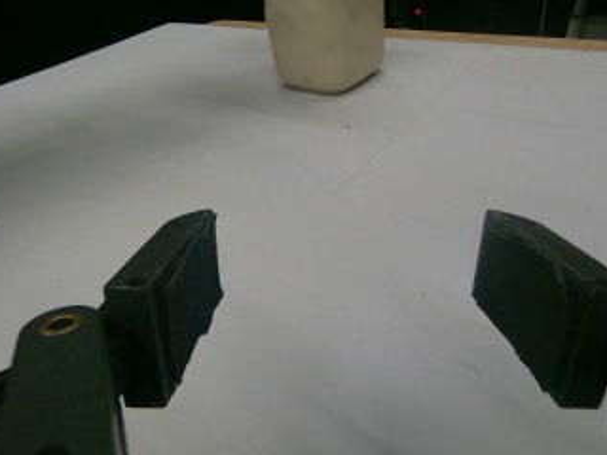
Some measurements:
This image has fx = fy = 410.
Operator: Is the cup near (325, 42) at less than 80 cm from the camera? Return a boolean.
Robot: true
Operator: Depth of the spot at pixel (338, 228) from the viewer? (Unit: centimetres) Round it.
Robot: 21 cm
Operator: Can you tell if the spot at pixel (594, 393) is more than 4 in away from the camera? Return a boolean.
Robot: false
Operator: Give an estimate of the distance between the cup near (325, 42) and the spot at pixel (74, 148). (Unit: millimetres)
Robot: 217 mm
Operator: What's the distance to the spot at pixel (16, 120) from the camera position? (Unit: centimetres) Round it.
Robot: 41 cm
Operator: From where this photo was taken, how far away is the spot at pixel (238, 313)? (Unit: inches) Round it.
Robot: 7 in
